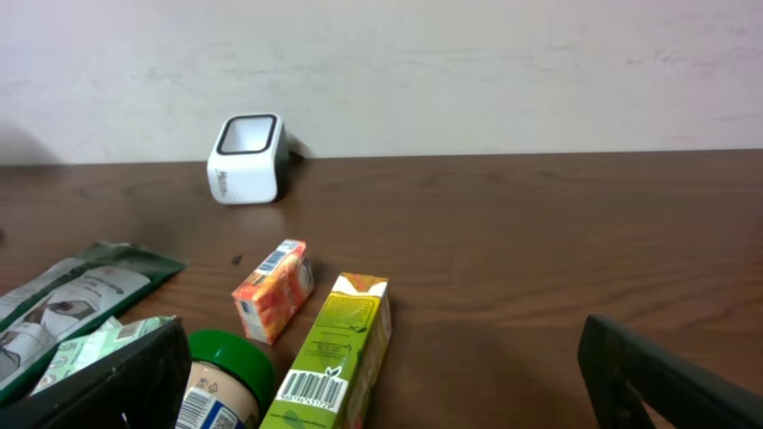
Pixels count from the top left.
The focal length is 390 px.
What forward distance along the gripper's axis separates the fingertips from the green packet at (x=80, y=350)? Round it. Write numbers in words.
Fourteen centimetres.
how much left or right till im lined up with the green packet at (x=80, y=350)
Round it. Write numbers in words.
Twenty-two centimetres to the left.
